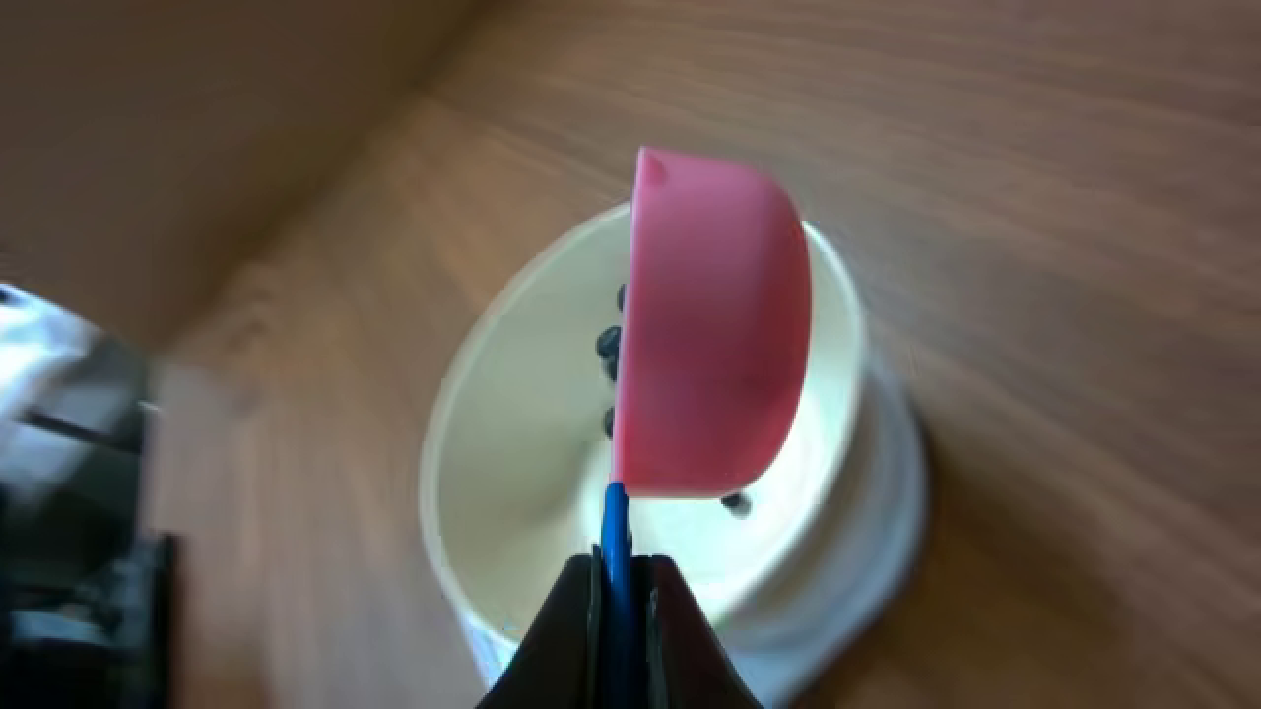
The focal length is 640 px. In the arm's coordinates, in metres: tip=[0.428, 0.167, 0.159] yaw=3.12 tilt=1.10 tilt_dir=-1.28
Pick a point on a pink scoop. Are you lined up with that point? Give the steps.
Pink scoop: pixel (716, 327)
Spot straight below the gripper: (882, 695)
Offset right in the picture: about 0.018 m, ignoring height (the point only appears left of the landing spot because of the viewpoint)
Offset up in the picture: about 0.041 m
Picture right, in the arm's axes = (cos(yaw), sin(yaw)) = (cos(3.12), sin(3.12)) = (-1.000, 0.022)
Picture up, in the arm's axes = (-sin(yaw), cos(yaw)) = (-0.022, -1.000)
Move = offset right * picture right + offset up * picture up = 0.018 * (-1.000, 0.022) + 0.041 * (-0.022, -1.000) = (-0.019, -0.041) m
Goal = tip + move = (0.428, 0.167) + (-0.019, -0.041) = (0.409, 0.126) m
Distance to move = sqrt((-0.019)^2 + (-0.041)^2) = 0.045 m
Lined up (within 0.02 m)? 0.045 >= 0.02, so no
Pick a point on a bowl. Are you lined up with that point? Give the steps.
Bowl: pixel (515, 455)
Spot straight below the gripper: (882, 695)
Offset right in the picture: about -0.120 m
Offset up in the picture: about 0.090 m
Picture right, in the arm's axes = (cos(yaw), sin(yaw)) = (cos(3.12), sin(3.12)) = (-1.000, 0.022)
Picture up, in the arm's axes = (-sin(yaw), cos(yaw)) = (-0.022, -1.000)
Move = offset right * picture right + offset up * picture up = -0.120 * (-1.000, 0.022) + 0.090 * (-0.022, -1.000) = (0.118, -0.093) m
Goal = tip + move = (0.428, 0.167) + (0.118, -0.093) = (0.546, 0.074) m
Distance to move = sqrt(0.118^2 + (-0.093)^2) = 0.150 m
Lined up (within 0.02 m)? 0.150 >= 0.02, so no
